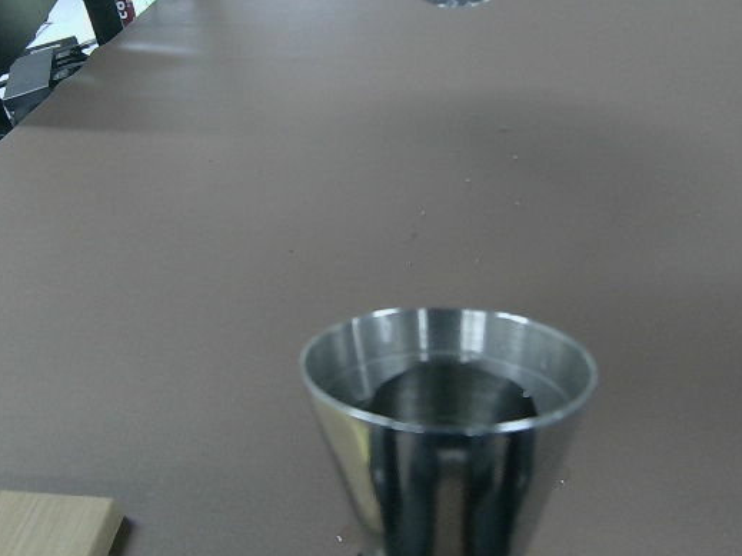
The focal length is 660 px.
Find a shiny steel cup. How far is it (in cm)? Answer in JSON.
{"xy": [448, 409], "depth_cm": 12.8}
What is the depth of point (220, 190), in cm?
59.6
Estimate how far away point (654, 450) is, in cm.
36.7
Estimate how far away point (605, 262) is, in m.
0.49
